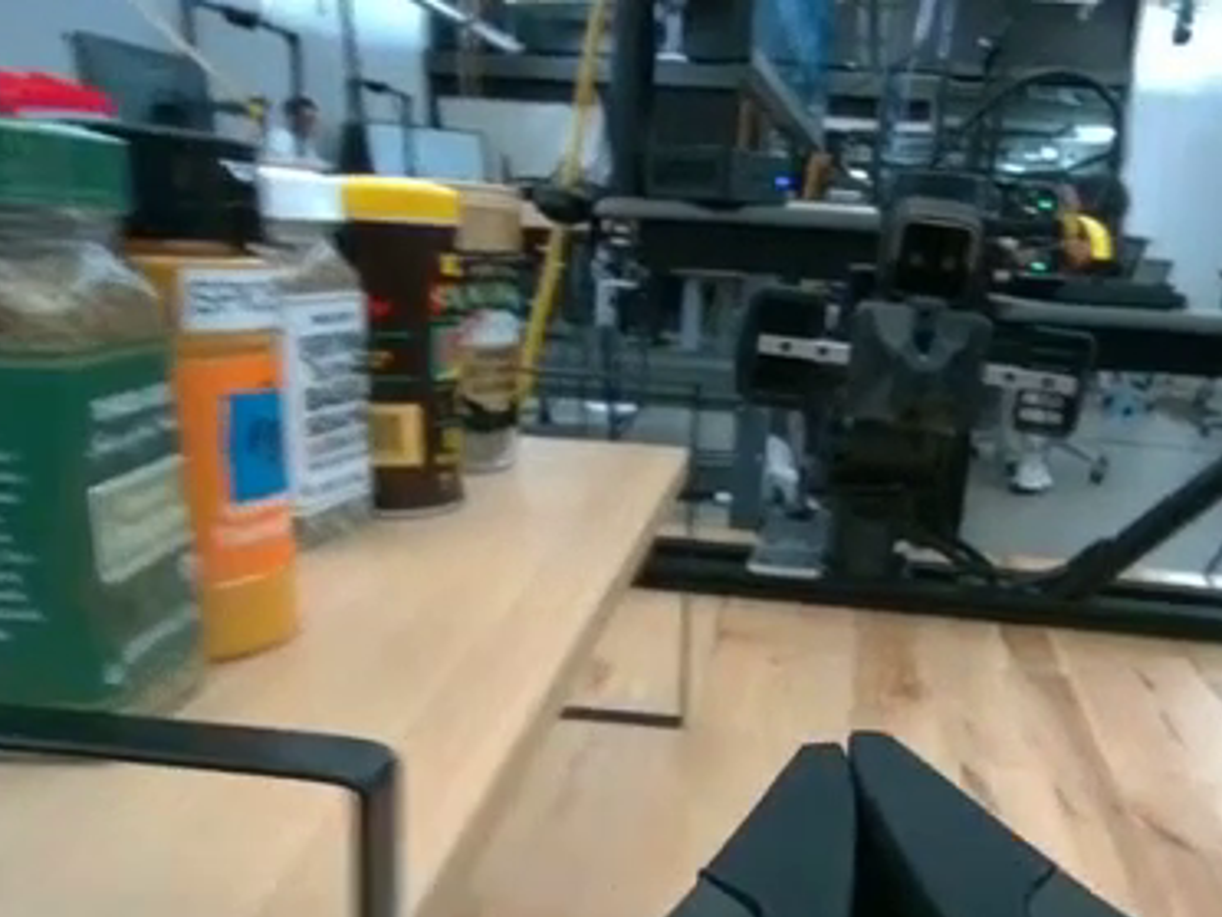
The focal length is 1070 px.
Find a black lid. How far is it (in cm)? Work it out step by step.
Position in the image: (192, 169)
Edges: (167, 237), (174, 128)
Apparent size = √((174 - 167)² + (237 - 128)²) = 109 px
Real size ≈ 2.0 cm
Distance from the camera = focal length × real size / apparent size = 1070 × 2.0 / 109 = 19.6 cm
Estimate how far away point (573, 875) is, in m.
0.426
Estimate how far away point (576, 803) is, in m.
0.480
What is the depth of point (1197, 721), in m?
0.618
